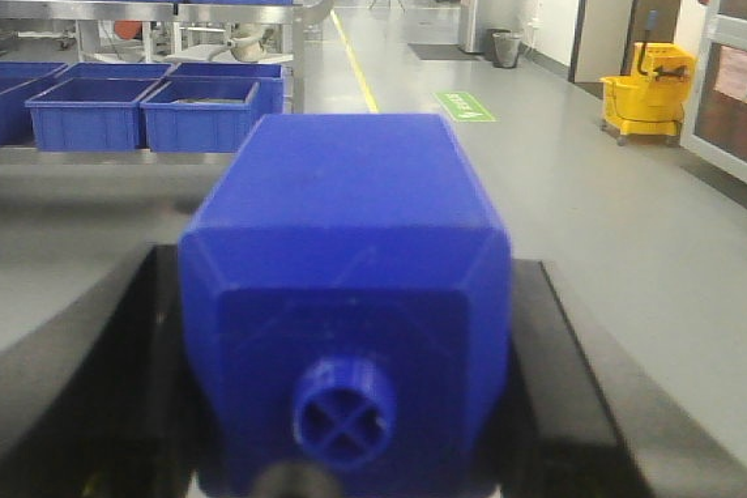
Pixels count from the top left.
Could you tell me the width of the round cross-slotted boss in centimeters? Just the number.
1.2

